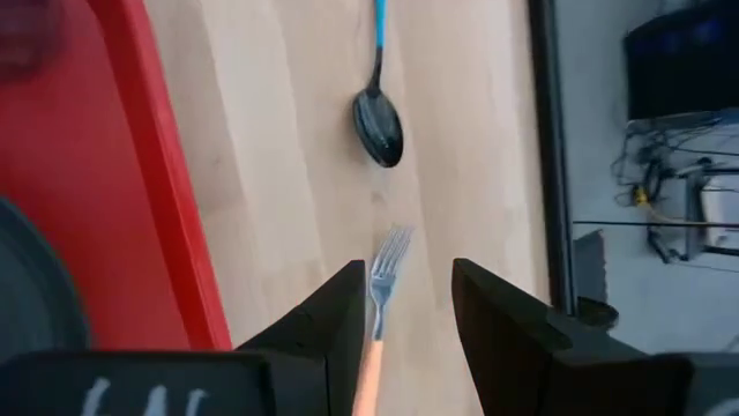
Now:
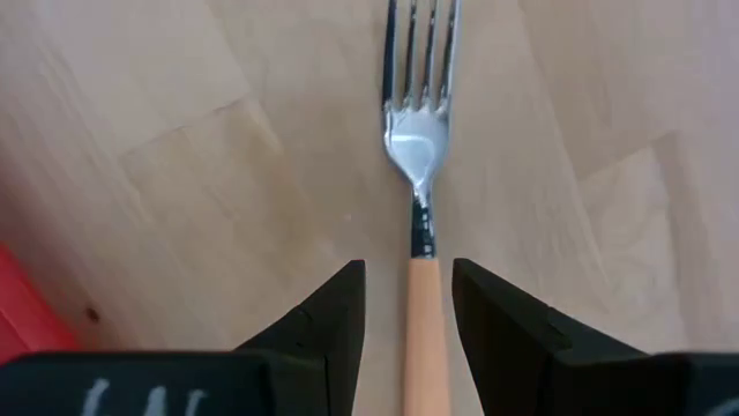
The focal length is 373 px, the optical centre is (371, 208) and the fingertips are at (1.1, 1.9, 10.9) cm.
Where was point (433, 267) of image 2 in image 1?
[379, 345]
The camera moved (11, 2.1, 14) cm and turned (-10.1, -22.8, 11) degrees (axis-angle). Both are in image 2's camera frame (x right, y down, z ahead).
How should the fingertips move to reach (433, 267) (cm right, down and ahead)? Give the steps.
Match in image 1: (379, 345)
Lens distortion: small
Corrected for the turn = (379, 345) rotated by (10.1, 22.8, -11) degrees = (555, 265)
Shift in x = 555 - 433 = 122 px
Pixels from centre = 555 - 371 = 184 px
Depth = (focal length * move right - pixels from centre * move ahead) / shift = (373 * 11 - 184 * 14) / 122 = (4103 - 2576) / 122 = 1527 / 122 = 12.5 cm
Right of the camera = (x - centre x) * depth / focal length = (433 - 371) * 12.5 / 373 = 2.1 cm
Down from the camera = (y - centre y) * depth / focal length = (267 - 208) * 12.5 / 373 = 2.0 cm
Offset = (right, down, depth) - fingertips = (2.1, 2.0, 12.5) - (1.1, 1.9, 10.9) = (1.0, 0.1, 1.6) cm
Is that point where the fingertips would close? maybe
